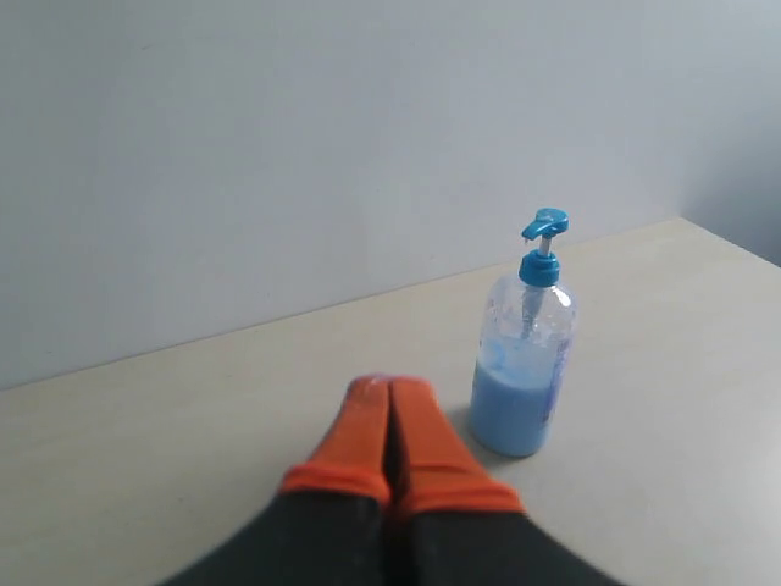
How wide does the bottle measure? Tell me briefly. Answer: To grasp the bottle, the gripper must open about 8.2 cm.
